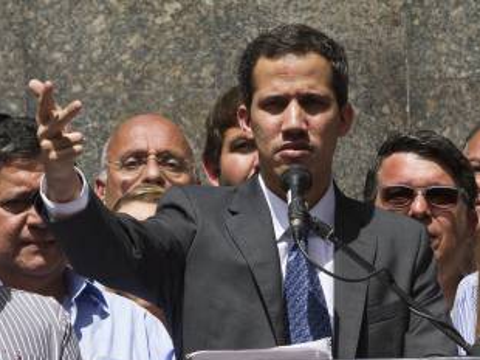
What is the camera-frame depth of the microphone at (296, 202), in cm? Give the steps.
Opposite edges: (294, 165), (305, 238)
Actual size across the view ≈ 19.7 cm
Apparent size = sqrt((305 - 294)^2 + (238 - 165)^2) = 74 px
Focal length ≈ 4370 px
Distance from the camera = focal length * actual size / apparent size = 4370 * 19.7 / 74 = 1163.4 cm
